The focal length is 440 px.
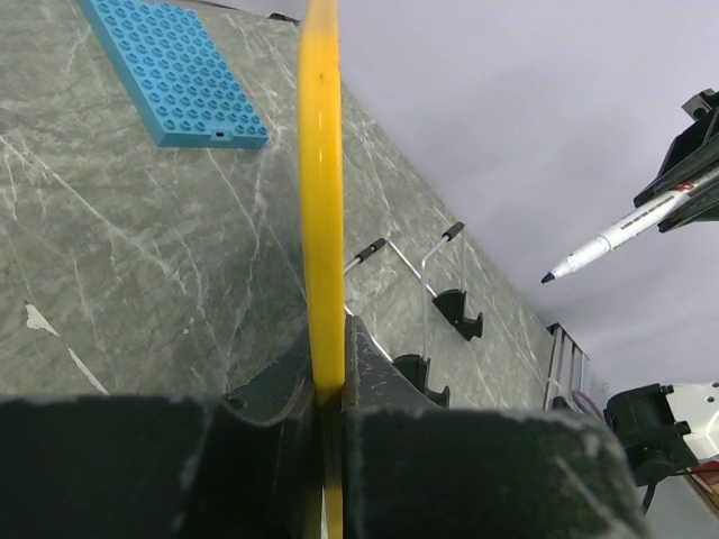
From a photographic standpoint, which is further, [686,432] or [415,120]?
[415,120]

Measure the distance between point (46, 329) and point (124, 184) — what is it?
0.455 feet

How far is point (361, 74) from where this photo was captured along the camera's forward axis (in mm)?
767

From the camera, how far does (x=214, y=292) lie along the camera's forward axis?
1.164 ft

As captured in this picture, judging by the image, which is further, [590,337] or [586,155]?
[590,337]

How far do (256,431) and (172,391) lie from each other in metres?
0.283

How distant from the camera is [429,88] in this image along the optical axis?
0.724 metres

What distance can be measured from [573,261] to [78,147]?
361mm

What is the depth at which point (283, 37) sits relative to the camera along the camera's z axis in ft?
2.259

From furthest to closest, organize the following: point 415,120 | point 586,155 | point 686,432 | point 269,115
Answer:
1. point 415,120
2. point 586,155
3. point 269,115
4. point 686,432

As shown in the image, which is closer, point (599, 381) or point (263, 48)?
point (263, 48)

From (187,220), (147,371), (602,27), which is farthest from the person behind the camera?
(602,27)

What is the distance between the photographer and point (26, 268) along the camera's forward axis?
27.3 cm

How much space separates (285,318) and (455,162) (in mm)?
488

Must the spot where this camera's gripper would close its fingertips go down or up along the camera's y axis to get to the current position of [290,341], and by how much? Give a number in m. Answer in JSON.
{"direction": "down", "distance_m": 0.042}

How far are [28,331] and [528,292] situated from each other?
2.410 feet

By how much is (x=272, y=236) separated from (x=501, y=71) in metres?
0.471

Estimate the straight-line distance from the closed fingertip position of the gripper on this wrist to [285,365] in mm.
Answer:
54

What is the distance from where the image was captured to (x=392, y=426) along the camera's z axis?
0.108ft

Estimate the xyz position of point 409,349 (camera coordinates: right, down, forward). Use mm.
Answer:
(56, 84, 479)

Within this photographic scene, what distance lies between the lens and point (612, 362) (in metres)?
0.780

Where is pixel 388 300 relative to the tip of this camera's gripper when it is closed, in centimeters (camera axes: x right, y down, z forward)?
(4.0, 1.4, 35.3)

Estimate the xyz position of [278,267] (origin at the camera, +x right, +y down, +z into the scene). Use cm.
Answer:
(-7.5, -0.4, 41.6)

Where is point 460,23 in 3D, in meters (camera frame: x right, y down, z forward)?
(0.157, -0.383, 0.669)

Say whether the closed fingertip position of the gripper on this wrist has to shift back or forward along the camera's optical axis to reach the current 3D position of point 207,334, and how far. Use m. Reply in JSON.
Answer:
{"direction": "forward", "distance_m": 0.182}

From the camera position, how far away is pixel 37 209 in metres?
0.297

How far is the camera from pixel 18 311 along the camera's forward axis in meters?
0.258
